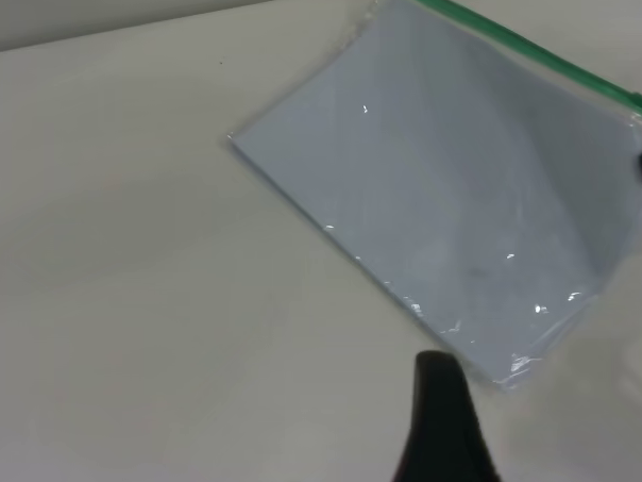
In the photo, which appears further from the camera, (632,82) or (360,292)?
(632,82)

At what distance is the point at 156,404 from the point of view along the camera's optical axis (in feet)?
1.52

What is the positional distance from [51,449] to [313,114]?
1.106 ft

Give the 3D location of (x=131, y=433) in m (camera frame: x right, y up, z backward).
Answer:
(-0.131, -0.133, -0.455)

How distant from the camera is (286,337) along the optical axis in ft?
1.63

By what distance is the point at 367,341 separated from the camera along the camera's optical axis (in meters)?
0.50

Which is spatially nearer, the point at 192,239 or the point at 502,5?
the point at 192,239

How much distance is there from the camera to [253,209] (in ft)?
1.76

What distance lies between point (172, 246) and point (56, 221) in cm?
8.9

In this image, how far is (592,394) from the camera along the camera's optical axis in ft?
1.67

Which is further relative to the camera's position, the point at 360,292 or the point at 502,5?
the point at 502,5

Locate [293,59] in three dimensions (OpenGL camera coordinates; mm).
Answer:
(-25, 168, -604)

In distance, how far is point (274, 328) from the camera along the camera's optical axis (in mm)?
499

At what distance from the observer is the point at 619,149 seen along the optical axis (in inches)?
24.12

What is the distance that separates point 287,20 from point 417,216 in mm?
230

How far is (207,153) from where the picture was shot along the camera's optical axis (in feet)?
1.81

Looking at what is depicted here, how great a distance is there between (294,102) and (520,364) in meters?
0.29

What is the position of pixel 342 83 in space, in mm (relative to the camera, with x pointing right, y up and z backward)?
(20, 145, -600)

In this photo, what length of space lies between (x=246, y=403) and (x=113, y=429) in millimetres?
92

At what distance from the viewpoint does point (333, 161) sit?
22.25 inches

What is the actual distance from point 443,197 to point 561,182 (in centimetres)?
11.4
